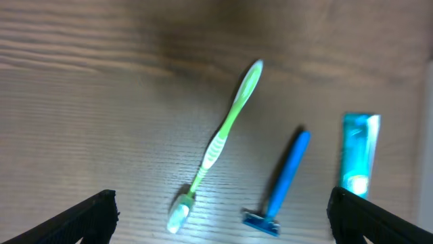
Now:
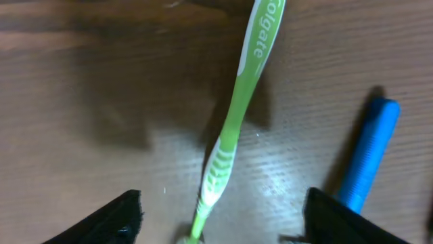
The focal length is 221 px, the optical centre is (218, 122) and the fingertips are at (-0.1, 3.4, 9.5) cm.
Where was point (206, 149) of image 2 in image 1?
[210, 139]
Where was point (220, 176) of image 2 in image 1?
[216, 151]
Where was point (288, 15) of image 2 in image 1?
[260, 82]
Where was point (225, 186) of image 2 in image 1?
[217, 158]
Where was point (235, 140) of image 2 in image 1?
[227, 133]
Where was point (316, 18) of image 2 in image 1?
[273, 86]
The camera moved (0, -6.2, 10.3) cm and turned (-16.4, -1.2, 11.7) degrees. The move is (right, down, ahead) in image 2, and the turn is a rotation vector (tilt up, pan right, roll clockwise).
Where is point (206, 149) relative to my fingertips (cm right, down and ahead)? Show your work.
Same point in image 1: (210, 139)
Lens distortion: small
Without the rotation = (210, 139) rotated by (16.4, 1.2, -11.7) degrees = (212, 76)
Shift in y = 76 - 149 = -73 px
Pixels from centre = 76 - 122 = -46 px
Depth = (focal length * move down - pixels from centre * move ahead) / shift = (221 * (-6.2) - (-46) * 10.3) / (-73) = (-1370.2 - (-473.8)) / (-73) = -896.4 / (-73) = 12.3 cm
Right of the camera = (x - centre x) * depth / focal length = (206 - 218) * 12.3 / 221 = -0.7 cm
Down from the camera = (y - centre y) * depth / focal length = (149 - 122) * 12.3 / 221 = 1.5 cm
Offset = (right, down, depth) - fingertips = (-0.7, 1.5, 12.3) - (-0.1, 3.4, 9.5) = (-0.6, -1.9, 2.8) cm
Would the fingertips close on that exact spot? no
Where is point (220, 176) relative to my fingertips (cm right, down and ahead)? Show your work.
Same point in image 1: (216, 151)
Lens distortion: small
Without the rotation = (216, 151) rotated by (16.4, 1.2, -11.7) degrees = (220, 87)
Shift in y = 87 - 176 = -89 px
Pixels from centre = 87 - 122 = -35 px
Depth = (focal length * move down - pixels from centre * move ahead) / shift = (221 * (-6.2) - (-35) * 10.3) / (-89) = (-1370.2 - (-360.5)) / (-89) = -1009.7 / (-89) = 11.3 cm
Right of the camera = (x - centre x) * depth / focal length = (220 - 218) * 11.3 / 221 = 0.1 cm
Down from the camera = (y - centre y) * depth / focal length = (176 - 122) * 11.3 / 221 = 2.8 cm
Offset = (right, down, depth) - fingertips = (0.1, 2.8, 11.3) - (-0.1, 3.4, 9.5) = (0.2, -0.6, 1.8) cm
Would the fingertips close on that exact spot? no
